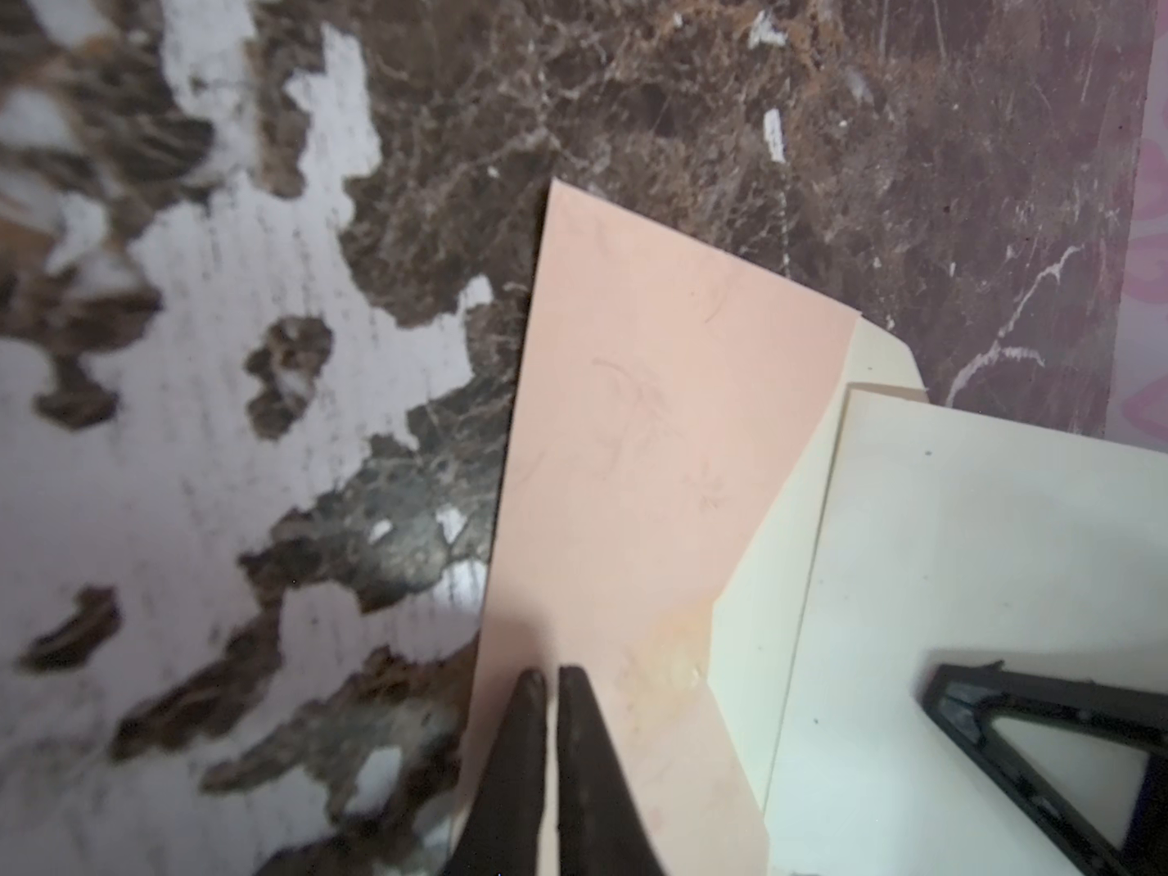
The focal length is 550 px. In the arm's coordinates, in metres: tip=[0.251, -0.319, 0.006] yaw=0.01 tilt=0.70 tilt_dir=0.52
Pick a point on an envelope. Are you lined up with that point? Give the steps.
Envelope: pixel (740, 471)
Where the gripper would land if it went straight down: (528, 688)
Offset right in the image ≈ 0.059 m
Offset up in the image ≈ 0.026 m
Image right, in the arm's axes = (cos(yaw), sin(yaw)) = (cos(0.01), sin(0.01)) = (1.000, 0.010)
Image up, in the arm's axes = (-sin(yaw), cos(yaw)) = (-0.010, 1.000)
Move = offset right × image right + offset up × image up = 0.059 × (1.000, 0.010) + 0.026 × (-0.010, 1.000) = (0.059, 0.027) m
New position = tip + move = (0.251, -0.319) + (0.059, 0.027) = (0.310, -0.292) m
Length of the move = √(0.059² + 0.027²) = 0.065 m
Lined up (within 0.02 m)? 0.065 ≥ 0.02, so no
